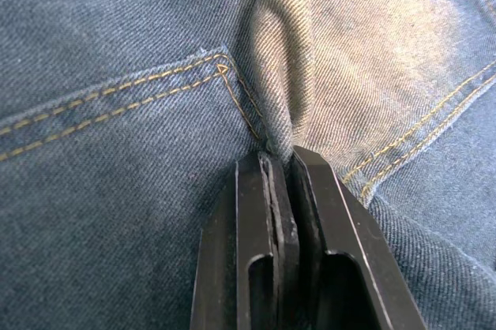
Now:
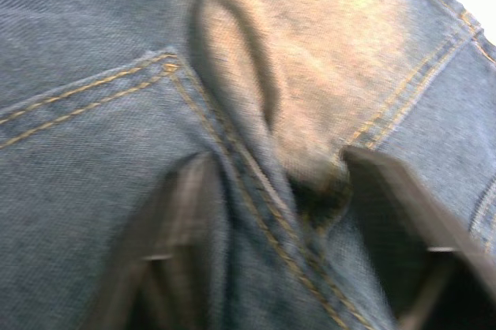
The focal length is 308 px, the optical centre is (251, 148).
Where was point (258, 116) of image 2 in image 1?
moved
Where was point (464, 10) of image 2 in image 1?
out of view
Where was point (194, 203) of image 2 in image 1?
moved
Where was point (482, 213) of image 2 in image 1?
out of view
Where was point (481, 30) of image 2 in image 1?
out of view
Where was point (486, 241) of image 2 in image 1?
out of view
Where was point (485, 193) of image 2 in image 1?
out of view
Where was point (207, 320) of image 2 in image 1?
on the gripper
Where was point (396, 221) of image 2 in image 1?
on the gripper
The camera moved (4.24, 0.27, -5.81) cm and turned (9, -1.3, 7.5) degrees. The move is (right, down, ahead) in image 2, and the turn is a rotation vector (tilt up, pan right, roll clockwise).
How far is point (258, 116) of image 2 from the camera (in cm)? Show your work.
Match in image 1: it moved, so can't triangulate
Depth by eye ≈ 10.0 cm
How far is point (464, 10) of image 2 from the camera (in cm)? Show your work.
Match in image 1: out of view, so can't triangulate
Depth by eye ≈ 16.1 cm
